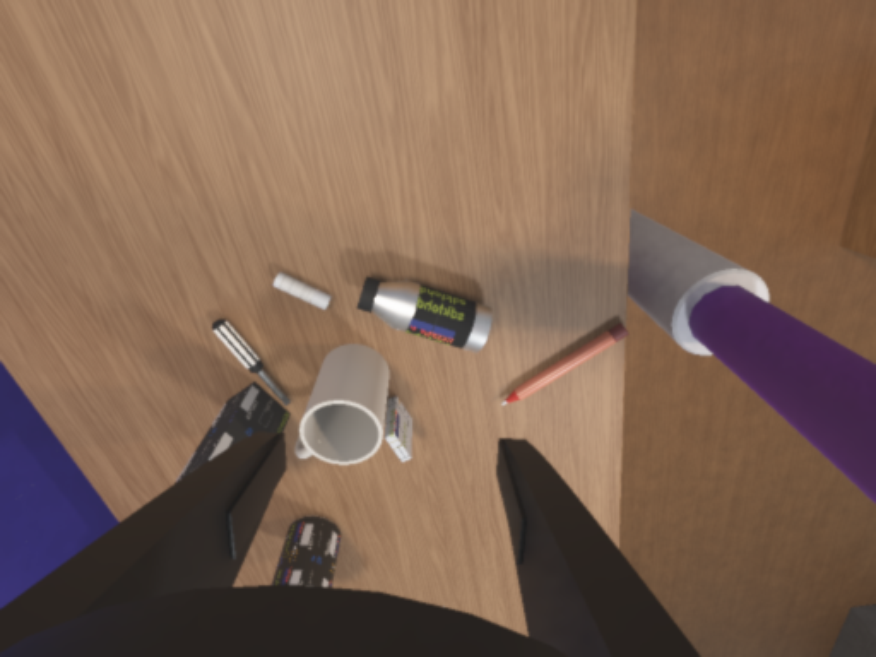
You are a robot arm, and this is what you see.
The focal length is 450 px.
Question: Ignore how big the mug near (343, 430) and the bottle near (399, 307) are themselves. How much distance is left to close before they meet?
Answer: 0.043 m

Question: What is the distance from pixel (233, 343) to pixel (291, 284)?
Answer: 0.085 m

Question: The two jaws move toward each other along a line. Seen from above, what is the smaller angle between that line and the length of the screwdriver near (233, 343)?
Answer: 60°

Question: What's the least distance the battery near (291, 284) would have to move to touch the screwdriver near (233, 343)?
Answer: 0.061 m

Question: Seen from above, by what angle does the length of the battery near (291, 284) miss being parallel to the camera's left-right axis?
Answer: 30°

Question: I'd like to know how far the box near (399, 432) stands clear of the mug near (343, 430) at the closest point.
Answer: 0.012 m

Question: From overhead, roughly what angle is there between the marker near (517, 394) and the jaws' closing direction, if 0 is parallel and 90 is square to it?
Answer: 39°

